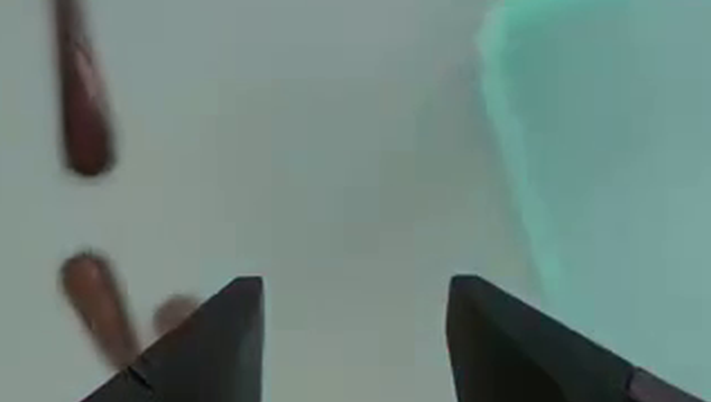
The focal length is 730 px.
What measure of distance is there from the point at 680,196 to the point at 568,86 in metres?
0.05

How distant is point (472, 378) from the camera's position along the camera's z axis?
0.10 meters

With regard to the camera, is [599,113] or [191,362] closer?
[191,362]

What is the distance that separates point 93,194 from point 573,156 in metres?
0.15

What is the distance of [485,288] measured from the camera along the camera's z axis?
102 millimetres

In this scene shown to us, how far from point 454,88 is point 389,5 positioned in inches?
1.23

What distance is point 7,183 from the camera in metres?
0.23

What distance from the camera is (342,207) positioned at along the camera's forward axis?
22.7 cm

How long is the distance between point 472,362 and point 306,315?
0.14 m

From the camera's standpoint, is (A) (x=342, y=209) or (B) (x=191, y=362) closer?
(B) (x=191, y=362)

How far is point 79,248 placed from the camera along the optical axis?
0.23m

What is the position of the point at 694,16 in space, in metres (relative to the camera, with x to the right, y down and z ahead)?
(0.097, -0.053, 0.216)

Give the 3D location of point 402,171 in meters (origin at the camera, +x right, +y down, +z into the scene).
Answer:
(0.014, -0.009, 0.225)

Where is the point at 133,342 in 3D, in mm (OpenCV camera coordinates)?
(-73, 46, 235)

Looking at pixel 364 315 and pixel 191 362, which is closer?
pixel 191 362

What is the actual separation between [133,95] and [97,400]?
0.17 m

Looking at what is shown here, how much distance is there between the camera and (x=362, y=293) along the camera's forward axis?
230 mm

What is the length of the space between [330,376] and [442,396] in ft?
0.12

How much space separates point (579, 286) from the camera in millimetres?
227

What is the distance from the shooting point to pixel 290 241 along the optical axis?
229 millimetres

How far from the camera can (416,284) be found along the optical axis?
22.9 cm
